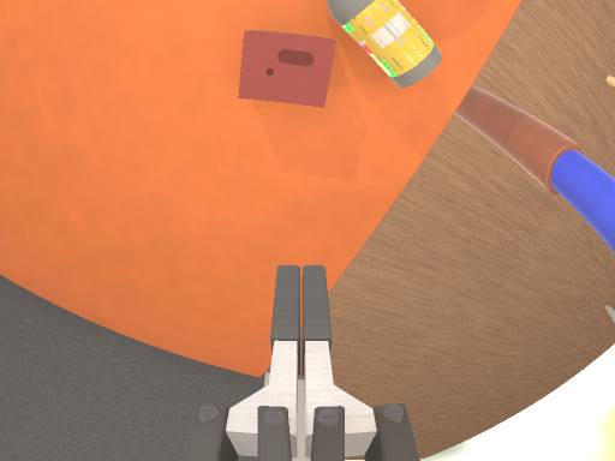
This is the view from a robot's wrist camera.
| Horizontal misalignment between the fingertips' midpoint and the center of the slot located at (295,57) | 2.4 inches |
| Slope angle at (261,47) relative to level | 0° |
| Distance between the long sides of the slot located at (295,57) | 0.6 inches |
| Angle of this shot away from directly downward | 37° |
